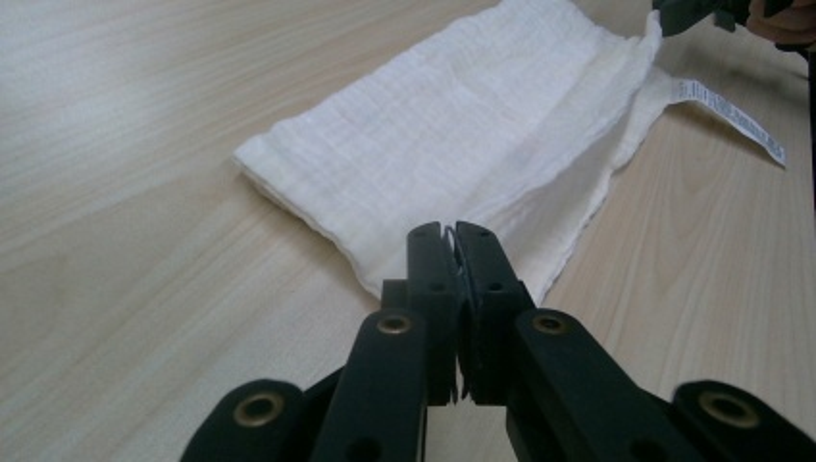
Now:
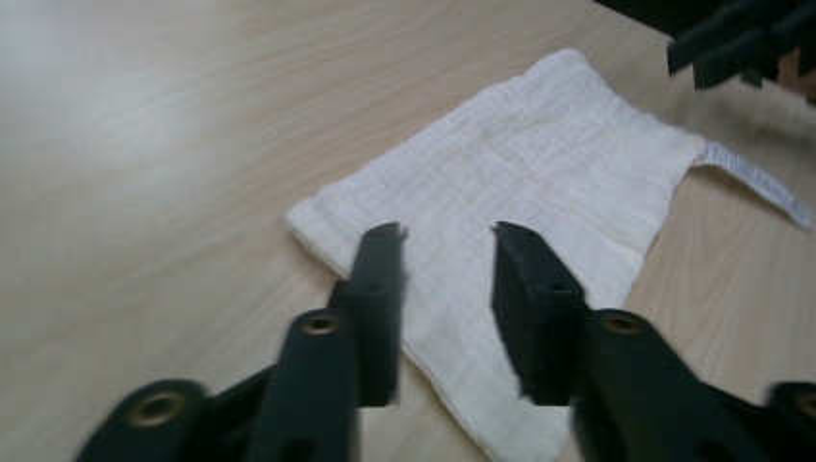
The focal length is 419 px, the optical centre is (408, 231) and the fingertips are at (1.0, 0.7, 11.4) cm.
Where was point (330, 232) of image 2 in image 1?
[286, 169]
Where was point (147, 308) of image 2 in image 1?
[69, 259]
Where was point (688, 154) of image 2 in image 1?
[666, 92]
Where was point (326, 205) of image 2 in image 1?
[280, 140]
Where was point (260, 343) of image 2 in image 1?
[209, 293]
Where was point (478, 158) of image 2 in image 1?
[449, 93]
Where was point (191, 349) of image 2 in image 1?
[125, 302]
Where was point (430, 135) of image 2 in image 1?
[396, 68]
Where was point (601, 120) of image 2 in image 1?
[580, 52]
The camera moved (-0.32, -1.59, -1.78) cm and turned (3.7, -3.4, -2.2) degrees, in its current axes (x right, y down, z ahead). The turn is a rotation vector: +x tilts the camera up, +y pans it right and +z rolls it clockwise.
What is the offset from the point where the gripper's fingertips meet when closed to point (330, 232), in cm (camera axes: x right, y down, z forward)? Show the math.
Same point in image 1: (286, 169)
Lens distortion: small
With the camera's turn undone = (286, 169) rotated by (-3.7, 3.4, 2.2) degrees = (315, 193)
Parallax in y = 193 − 232 = -39 px
Pixels from centre = 193 − 231 = -38 px
Depth = (focal length × move down − pixels from centre × move ahead) ÷ parallax = (419 × (-1.59) − (-38) × (-1.78)) ÷ (-39) = (-666.21 − 67.64) ÷ (-39) = -733.85 ÷ (-39) = 18.8 cm
Right of the camera = (x − centre x) × depth ÷ focal length = (330 − 408) × 18.8 ÷ 419 = -3.5 cm
Down from the camera = (y − centre y) × depth ÷ focal length = (232 − 231) × 18.8 ÷ 419 = 0.0 cm
Offset = (right, down, depth) − fingertips = (-3.5, 0.0, 18.8) − (1.0, 0.7, 11.4) = (-4.5, -0.7, 7.4) cm
Would the fingertips close on that exact spot? no
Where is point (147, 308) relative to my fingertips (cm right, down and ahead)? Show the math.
Same point in image 1: (69, 259)
Lens distortion: small
With the camera's turn undone = (69, 259) rotated by (-3.7, 3.4, 2.2) degrees = (105, 272)
Parallax in x = 105 − 147 = -42 px
Pixels from centre = 105 − 408 = -303 px
Depth = (focal length × move right − pixels from centre × move ahead) ÷ parallax = (419 × (-0.32) − (-303) × (-1.78)) ÷ (-42) = (-134.08 − 539.34) ÷ (-42) = -673.42 ÷ (-42) = 16.0 cm
Right of the camera = (x − centre x) × depth ÷ focal length = (147 − 408) × 16.0 ÷ 419 = -10.0 cm
Down from the camera = (y − centre y) × depth ÷ focal length = (308 − 231) × 16.0 ÷ 419 = 2.9 cm
Offset = (right, down, depth) − fingertips = (-10.0, 2.9, 16.0) − (1.0, 0.7, 11.4) = (-11.0, 2.2, 4.6) cm
Would the fingertips close on that exact spot? no
